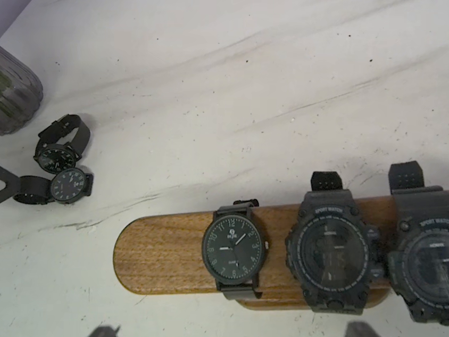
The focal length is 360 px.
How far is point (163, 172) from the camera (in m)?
0.385
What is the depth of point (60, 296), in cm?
34.1
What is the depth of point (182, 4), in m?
0.540
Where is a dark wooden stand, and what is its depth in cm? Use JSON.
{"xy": [157, 251], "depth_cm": 24.4}
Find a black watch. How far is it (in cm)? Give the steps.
Location: (235, 245)
Edges: (202, 251), (268, 248)
Size in pixels = √((268 - 202)² + (251 - 248)²) = 66 px
Actual size ≈ 4.2 cm
Depth = focal length × actual size / size in pixels = 360 × 4.2 / 66 = 22.9 cm
